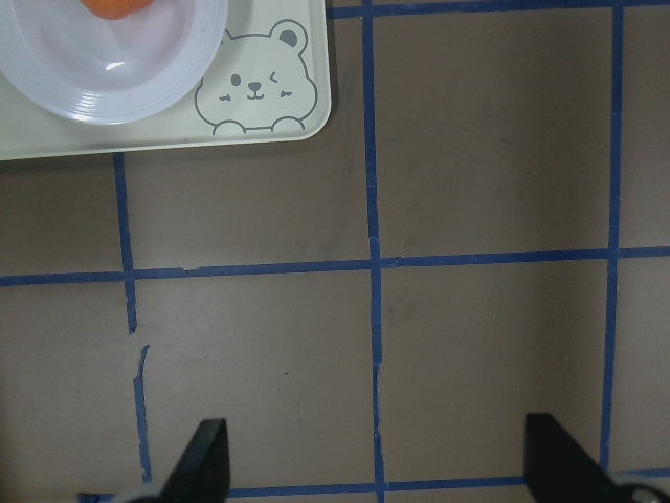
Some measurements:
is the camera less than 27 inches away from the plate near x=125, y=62 Yep.
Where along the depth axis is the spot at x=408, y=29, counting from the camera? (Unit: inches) Approximately 17.9 inches.
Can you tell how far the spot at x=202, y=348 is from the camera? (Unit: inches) Approximately 19.1 inches.
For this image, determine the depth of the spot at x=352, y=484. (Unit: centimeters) Approximately 51.6 centimeters.
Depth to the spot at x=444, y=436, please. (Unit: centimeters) Approximately 51.0 centimeters.
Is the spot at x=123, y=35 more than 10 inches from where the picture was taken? Yep.
